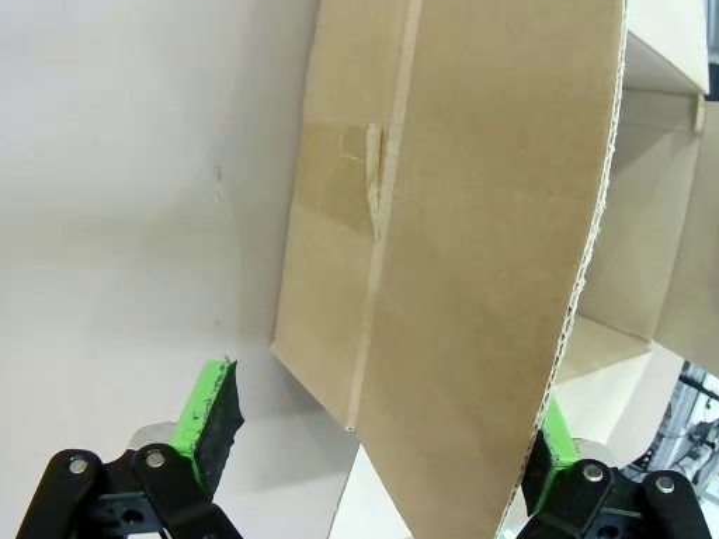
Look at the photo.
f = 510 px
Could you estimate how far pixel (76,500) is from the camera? Approx. 3.1 inches
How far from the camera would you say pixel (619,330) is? Approx. 18.2 inches
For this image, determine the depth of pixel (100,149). Approx. 9.7 inches
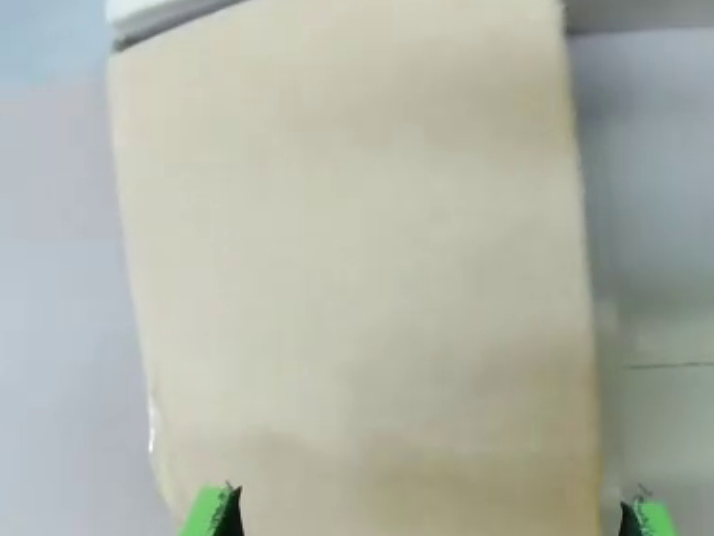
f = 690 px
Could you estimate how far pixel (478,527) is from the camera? Approx. 5.7 inches
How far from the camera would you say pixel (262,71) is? Approx. 6.3 inches
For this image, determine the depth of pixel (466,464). Approx. 5.7 inches
